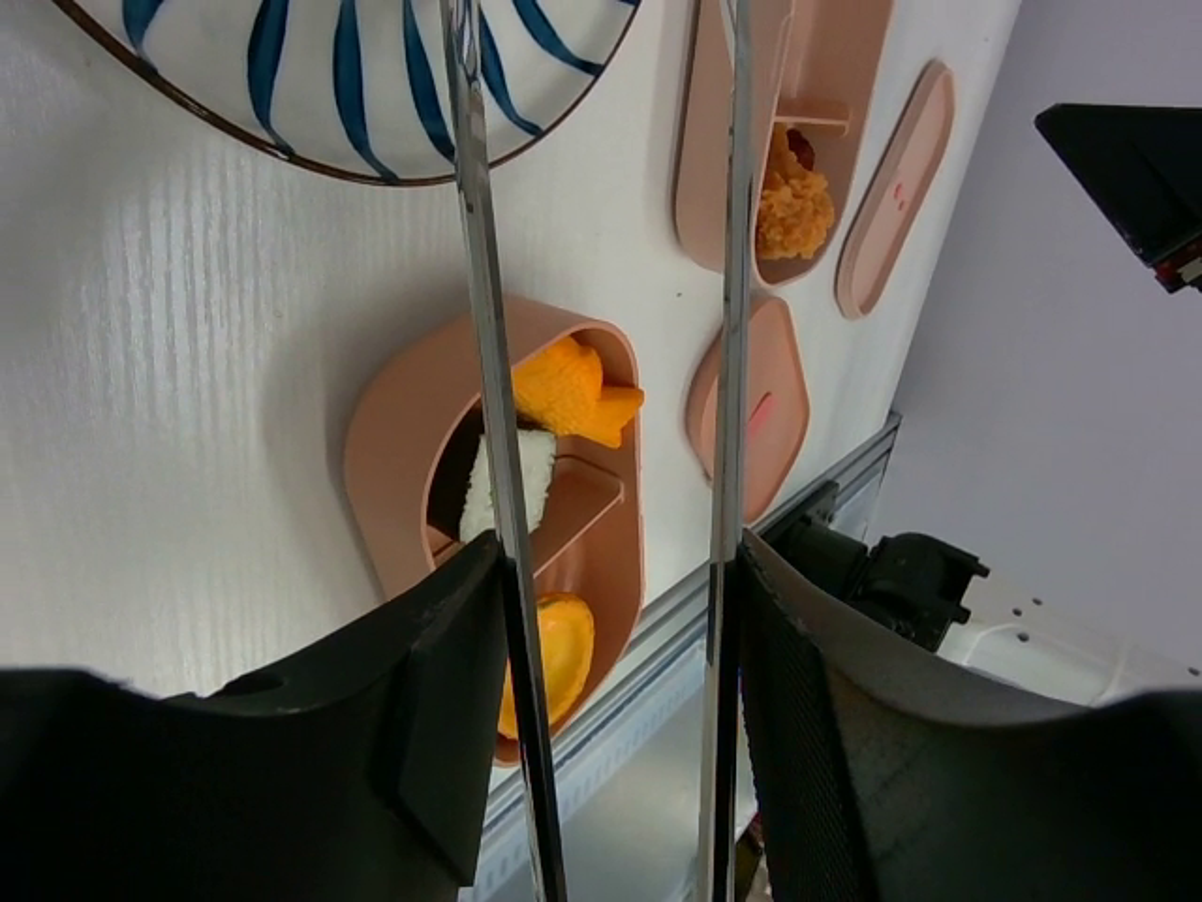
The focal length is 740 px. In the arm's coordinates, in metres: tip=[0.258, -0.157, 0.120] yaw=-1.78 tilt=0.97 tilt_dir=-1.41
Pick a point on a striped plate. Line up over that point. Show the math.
Striped plate: pixel (331, 85)
Where the gripper would land: (304, 398)
Offset right in the picture ≈ 0.020 m
Offset up in the picture ≈ 0.079 m
Picture right, in the arm's axes = (cos(yaw), sin(yaw)) = (cos(-1.78), sin(-1.78)) = (-0.208, -0.978)
Picture up, in the arm's axes = (-sin(yaw), cos(yaw)) = (0.978, -0.208)
Move = offset right × picture right + offset up × picture up = 0.020 × (-0.208, -0.978) + 0.079 × (0.978, -0.208) = (0.073, -0.036) m
New position = tip + move = (0.258, -0.157) + (0.073, -0.036) = (0.331, -0.193) m
Distance to move = √(0.073² + (-0.036)²) = 0.081 m
Lined up before moving (within 0.02 m)? 0.081 ≥ 0.02, so no
